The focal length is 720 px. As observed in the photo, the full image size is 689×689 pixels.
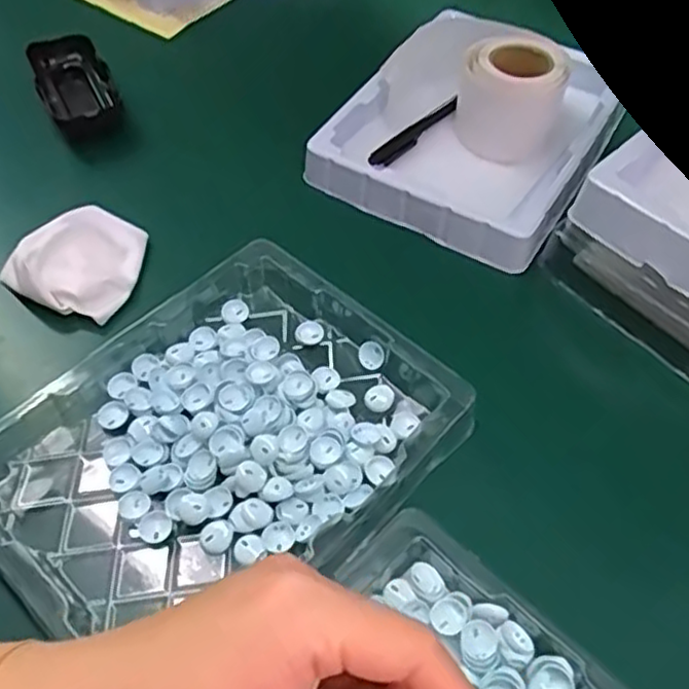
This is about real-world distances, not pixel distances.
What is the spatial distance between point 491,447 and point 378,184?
19.0 centimetres

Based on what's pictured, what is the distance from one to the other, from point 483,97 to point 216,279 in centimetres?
23.8

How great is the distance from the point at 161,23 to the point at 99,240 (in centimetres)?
29.2

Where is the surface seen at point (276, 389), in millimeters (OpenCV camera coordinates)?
(-36, 24, 381)

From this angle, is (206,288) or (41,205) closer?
(206,288)

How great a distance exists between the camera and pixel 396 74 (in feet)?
1.710

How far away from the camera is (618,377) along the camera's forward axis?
0.442 m

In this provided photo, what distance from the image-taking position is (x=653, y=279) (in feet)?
1.340

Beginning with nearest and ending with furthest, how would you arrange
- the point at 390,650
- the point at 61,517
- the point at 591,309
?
the point at 390,650 < the point at 61,517 < the point at 591,309

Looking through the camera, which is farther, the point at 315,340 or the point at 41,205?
the point at 41,205

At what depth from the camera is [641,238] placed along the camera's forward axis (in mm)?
398

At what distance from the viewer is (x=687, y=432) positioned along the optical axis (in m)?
0.419

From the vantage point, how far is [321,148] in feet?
1.602

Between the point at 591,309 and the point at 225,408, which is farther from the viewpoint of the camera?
the point at 591,309

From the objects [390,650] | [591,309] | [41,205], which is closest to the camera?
[390,650]

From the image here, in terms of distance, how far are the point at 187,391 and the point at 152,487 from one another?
55 millimetres

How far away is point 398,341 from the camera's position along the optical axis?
1.308ft

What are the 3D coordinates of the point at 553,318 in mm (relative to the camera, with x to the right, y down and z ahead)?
(137, -17, 467)

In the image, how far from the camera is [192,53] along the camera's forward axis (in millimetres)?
656

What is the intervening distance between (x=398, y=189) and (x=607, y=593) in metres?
0.282

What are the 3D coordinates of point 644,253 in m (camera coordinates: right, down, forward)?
(0.169, -0.051, 0.402)

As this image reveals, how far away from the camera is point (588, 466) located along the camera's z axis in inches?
17.30

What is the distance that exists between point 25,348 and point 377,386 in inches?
8.33
